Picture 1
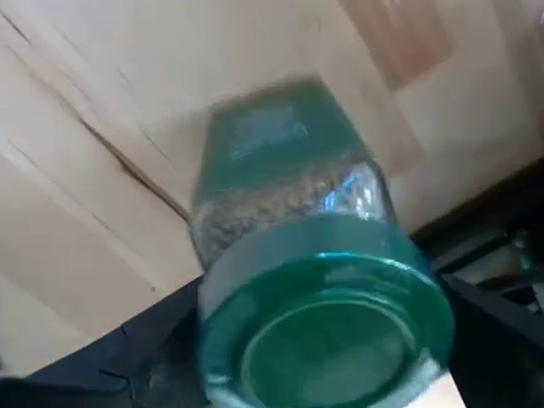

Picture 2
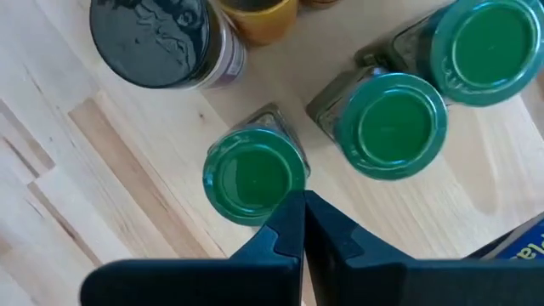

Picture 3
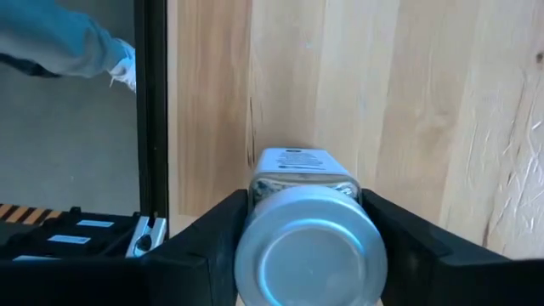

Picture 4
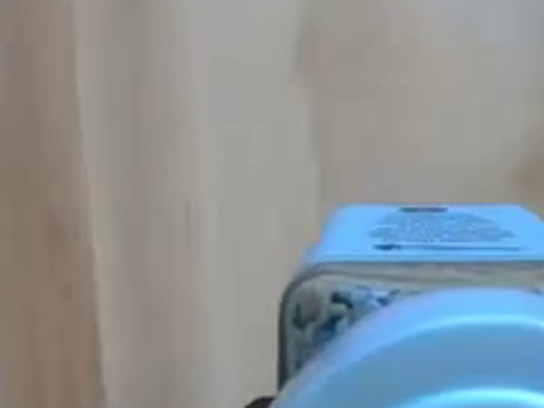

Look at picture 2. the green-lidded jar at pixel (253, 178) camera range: 116 mm
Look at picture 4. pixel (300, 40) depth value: 282 mm
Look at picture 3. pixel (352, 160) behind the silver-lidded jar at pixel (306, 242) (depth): 108 mm
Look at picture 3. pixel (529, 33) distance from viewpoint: 160 mm
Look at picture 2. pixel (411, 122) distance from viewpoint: 111 mm
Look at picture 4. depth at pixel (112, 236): 304 mm
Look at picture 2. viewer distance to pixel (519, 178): 254 mm
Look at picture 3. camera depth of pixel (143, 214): 196 mm
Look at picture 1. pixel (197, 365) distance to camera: 78 mm
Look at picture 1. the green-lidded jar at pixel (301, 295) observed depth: 69 mm
